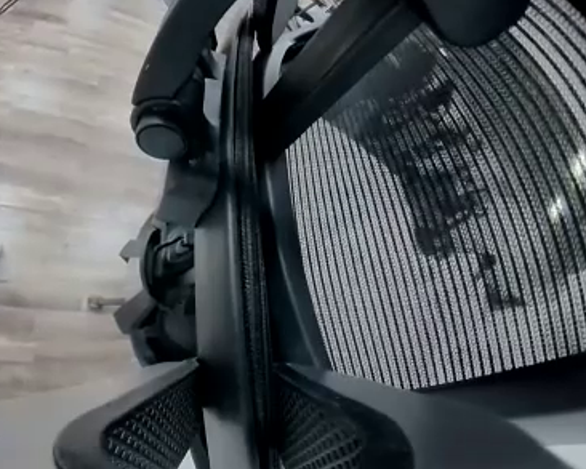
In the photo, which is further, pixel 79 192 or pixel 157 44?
pixel 79 192

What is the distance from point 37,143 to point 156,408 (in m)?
1.21

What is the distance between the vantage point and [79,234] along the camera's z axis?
69.1 cm

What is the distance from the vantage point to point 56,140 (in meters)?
0.68

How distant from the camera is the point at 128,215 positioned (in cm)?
86.7

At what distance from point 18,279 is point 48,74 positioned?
1.02 metres

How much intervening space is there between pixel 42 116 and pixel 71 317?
0.90 m

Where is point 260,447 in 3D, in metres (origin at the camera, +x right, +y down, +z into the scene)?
(-0.009, 0.090, 0.082)

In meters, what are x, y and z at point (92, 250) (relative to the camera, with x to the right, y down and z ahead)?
(-0.757, 0.059, 0.718)

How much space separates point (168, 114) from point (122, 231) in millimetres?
965

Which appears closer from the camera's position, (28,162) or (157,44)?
(157,44)

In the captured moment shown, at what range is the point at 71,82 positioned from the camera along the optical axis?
0.76 meters

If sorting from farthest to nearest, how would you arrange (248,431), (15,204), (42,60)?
(42,60) > (15,204) > (248,431)

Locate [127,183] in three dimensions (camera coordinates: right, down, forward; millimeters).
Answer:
(-719, -237, 893)

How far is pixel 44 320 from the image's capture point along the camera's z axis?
0.52 metres

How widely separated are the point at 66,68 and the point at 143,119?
1463 millimetres

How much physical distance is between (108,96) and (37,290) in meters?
0.99

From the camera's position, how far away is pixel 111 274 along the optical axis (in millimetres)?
752

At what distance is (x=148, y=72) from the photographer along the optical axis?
0.315ft

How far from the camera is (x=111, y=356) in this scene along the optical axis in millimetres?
662

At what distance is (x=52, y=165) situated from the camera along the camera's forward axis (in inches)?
25.61

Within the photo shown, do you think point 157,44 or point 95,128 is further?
point 95,128

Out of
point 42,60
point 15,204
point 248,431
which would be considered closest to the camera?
point 248,431
